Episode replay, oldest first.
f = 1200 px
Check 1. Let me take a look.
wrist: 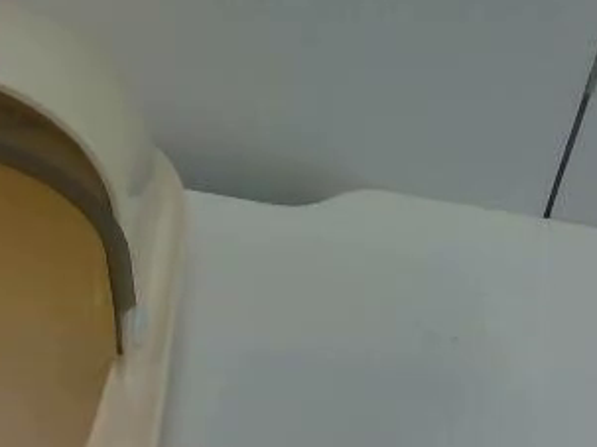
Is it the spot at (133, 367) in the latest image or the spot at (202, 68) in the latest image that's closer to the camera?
The spot at (133, 367) in the latest image

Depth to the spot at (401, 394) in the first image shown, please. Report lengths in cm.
62.5 cm

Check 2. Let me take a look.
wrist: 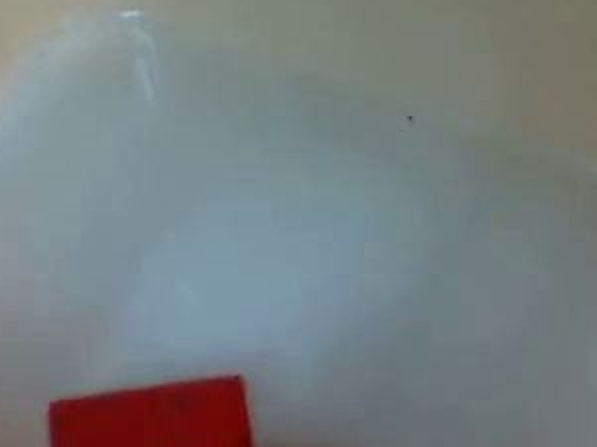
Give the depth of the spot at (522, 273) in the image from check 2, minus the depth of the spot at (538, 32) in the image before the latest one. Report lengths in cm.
-25.5 cm

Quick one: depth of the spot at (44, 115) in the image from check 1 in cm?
37.9 cm

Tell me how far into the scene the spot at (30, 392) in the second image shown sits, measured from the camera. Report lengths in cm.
36.5 cm

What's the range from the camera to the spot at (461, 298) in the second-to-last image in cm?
68.3 cm

